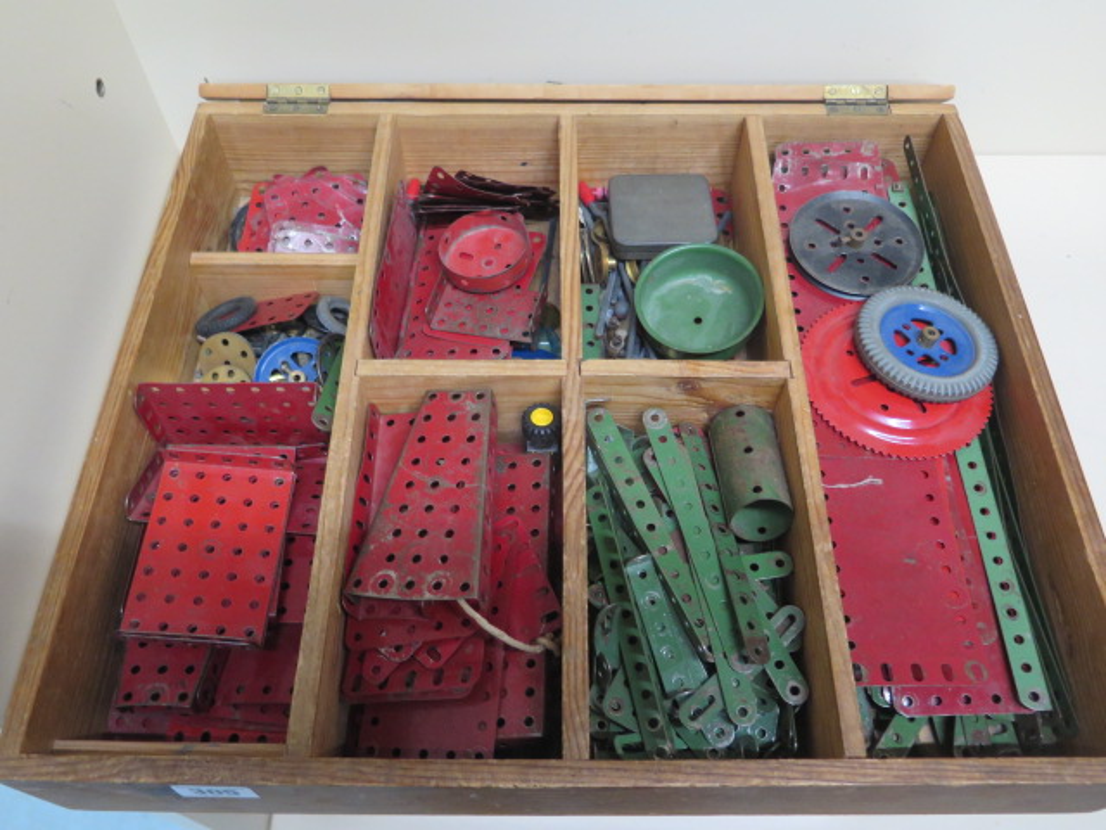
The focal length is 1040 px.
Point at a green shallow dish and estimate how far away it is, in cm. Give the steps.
Position in the image: (699, 301)
Opposite edges: (635, 308), (762, 294)
Apparent span = sqrt((762 - 635)^2 + (308 - 294)^2) = 128 px
Actual span: about 6.7 cm
Distance = focal length * actual span / apparent span = 1040 * 6.7 / 128 = 54.4 cm
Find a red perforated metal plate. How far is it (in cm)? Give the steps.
Position in the image: (434, 507)
Opposite edges: (405, 597), (470, 391)
Apparent span = sqrt((470 - 405)^2 + (597 - 391)^2) = 216 px
Actual span: about 9.6 cm
Distance = focal length * actual span / apparent span = 1040 * 9.6 / 216 = 46.2 cm
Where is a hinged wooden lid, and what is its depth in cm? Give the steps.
Position in the image: (569, 94)
Opposite edges: (201, 89), (953, 94)
Apparent span = sqrt((953 - 201)^2 + (94 - 89)^2) = 752 px
Actual span: about 40.8 cm
Distance = focal length * actual span / apparent span = 1040 * 40.8 / 752 = 56.4 cm
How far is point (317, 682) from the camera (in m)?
0.43
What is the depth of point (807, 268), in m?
0.54
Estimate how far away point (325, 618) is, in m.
0.44
